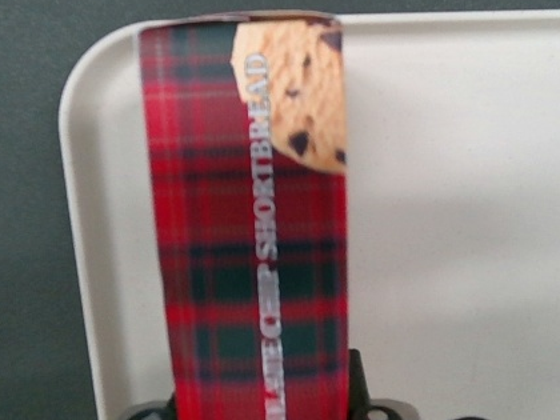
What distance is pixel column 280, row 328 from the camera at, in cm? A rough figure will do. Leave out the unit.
10

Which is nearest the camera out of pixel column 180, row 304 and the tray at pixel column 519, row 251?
pixel column 180, row 304

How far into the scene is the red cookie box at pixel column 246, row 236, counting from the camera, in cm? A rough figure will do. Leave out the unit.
10

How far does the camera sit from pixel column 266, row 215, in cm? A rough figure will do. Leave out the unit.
10

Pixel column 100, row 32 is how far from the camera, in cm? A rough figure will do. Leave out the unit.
18

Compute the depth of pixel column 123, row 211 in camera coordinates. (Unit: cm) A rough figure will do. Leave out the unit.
19

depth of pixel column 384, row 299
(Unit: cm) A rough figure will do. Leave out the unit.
21

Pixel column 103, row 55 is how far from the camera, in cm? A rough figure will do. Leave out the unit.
17

